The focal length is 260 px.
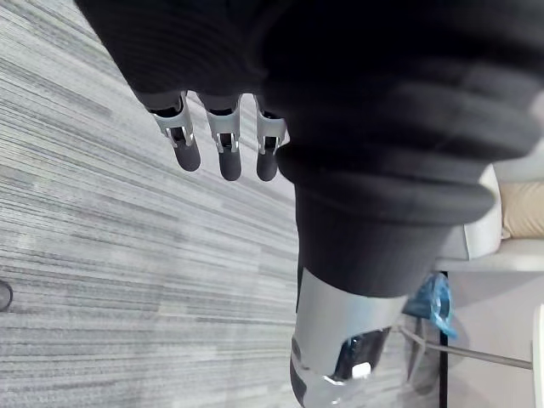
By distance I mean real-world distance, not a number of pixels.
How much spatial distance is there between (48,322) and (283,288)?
0.591 metres

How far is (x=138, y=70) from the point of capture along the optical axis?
0.074 meters

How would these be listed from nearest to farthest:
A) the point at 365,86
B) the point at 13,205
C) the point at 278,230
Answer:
the point at 365,86, the point at 13,205, the point at 278,230

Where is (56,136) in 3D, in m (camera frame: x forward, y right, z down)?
(0.493, -0.424, -0.145)

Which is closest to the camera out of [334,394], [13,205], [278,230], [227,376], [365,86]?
[365,86]

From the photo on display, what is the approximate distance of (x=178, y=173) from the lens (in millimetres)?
648

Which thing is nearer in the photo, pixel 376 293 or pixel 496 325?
pixel 376 293

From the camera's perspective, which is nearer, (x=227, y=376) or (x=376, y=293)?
(x=376, y=293)

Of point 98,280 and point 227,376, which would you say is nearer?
point 98,280

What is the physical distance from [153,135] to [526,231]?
6.444ft

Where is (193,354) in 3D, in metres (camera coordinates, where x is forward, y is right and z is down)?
(0.637, -0.209, 0.352)

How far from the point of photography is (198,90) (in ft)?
0.263

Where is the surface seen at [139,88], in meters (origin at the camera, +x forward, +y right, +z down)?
(0.084, -0.045, -0.040)

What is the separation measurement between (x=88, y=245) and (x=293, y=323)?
646 mm

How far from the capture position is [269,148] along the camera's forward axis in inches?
5.52

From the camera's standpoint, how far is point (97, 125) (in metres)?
0.539

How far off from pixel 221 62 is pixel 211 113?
0.237 ft

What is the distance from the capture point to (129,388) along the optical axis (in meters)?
0.539

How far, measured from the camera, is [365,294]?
0.226 feet

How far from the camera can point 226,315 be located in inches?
27.90

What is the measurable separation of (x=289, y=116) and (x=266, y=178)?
109 millimetres

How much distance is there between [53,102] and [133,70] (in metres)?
0.596

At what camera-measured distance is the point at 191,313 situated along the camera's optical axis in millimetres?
642
